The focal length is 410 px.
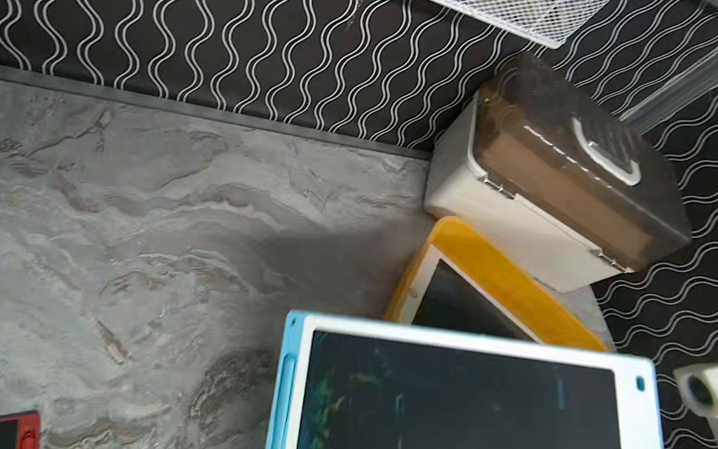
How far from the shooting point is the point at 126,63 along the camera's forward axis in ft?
1.708

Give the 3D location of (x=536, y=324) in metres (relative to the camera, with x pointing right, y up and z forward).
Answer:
(0.283, -0.151, 0.678)

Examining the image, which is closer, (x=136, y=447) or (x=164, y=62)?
(x=136, y=447)

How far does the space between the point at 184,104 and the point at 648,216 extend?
26.86 inches

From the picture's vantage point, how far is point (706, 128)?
74.9 centimetres

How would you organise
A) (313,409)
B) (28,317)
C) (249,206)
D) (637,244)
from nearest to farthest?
(313,409) → (28,317) → (249,206) → (637,244)

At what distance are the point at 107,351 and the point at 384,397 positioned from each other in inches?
10.82

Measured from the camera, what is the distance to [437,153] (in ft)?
2.308

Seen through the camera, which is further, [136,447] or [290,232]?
[290,232]

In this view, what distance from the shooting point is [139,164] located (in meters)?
0.454

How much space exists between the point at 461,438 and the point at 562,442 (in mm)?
78

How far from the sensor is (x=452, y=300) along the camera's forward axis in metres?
0.605

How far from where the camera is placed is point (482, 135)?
604 mm

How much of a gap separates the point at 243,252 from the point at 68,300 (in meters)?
0.181

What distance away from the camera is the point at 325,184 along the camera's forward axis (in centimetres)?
57.3

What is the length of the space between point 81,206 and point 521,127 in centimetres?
53.5

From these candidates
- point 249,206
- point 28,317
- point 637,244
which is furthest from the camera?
point 637,244

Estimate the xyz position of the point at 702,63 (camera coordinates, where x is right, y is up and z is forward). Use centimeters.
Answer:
(56.9, 25.0, 72.6)

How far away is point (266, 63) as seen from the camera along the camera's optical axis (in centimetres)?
57.3

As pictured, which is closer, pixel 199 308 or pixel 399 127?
pixel 199 308

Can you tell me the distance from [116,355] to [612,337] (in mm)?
863

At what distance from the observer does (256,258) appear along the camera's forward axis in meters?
0.486

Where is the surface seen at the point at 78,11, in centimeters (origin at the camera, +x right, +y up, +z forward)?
(-33.6, 23.8, 46.8)
